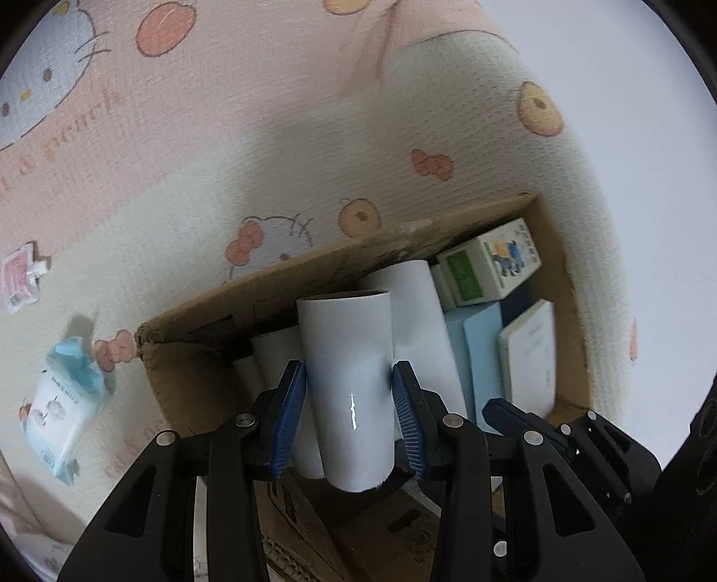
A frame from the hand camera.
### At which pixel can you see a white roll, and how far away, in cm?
x=347, y=395, 10.8 centimeters

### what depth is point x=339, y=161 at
~30.7 centimeters

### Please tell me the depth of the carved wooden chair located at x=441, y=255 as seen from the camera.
There isn't a carved wooden chair in this view.

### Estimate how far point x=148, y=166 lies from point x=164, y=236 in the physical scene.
~9.2 centimeters

